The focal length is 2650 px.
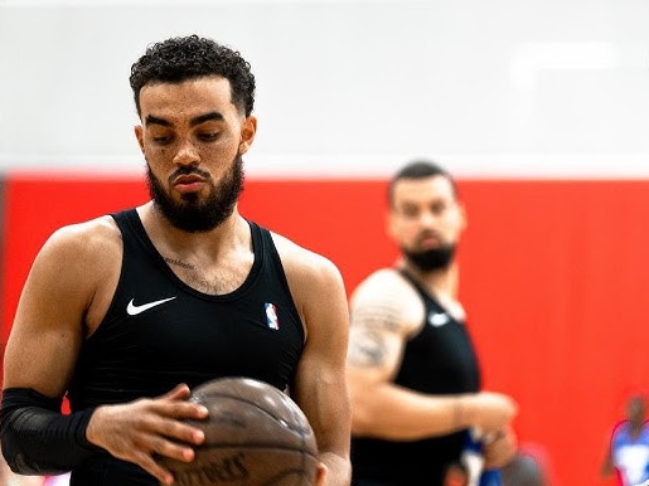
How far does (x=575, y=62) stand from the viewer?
44.0 feet

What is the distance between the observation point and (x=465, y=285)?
13541mm

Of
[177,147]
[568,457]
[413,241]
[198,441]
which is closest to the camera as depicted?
[198,441]

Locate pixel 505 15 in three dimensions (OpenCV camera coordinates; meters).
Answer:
(0.94, -1.18, 13.79)

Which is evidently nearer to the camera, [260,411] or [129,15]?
[260,411]

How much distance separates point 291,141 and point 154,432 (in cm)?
1041

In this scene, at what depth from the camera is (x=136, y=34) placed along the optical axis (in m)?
14.0

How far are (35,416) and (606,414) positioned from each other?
8767 millimetres

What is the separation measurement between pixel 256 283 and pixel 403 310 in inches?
166

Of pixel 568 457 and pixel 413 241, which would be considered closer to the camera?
pixel 413 241

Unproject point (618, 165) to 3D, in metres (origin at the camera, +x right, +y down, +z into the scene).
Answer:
(1.45, -0.38, 13.13)

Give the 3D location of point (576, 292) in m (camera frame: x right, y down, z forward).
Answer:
(1.25, 0.25, 13.15)

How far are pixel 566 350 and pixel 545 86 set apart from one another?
1.47 metres

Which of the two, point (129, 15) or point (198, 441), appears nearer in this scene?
point (198, 441)

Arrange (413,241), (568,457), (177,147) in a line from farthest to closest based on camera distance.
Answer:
(568,457) > (413,241) > (177,147)

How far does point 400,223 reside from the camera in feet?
32.2

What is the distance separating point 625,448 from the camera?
12.6 m

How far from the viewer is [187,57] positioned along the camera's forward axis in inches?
184

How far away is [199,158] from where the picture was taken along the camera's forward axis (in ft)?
15.1

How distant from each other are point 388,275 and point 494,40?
4713mm

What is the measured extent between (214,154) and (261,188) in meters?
9.34

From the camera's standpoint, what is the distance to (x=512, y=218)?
13.5m

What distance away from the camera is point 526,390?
1321 cm
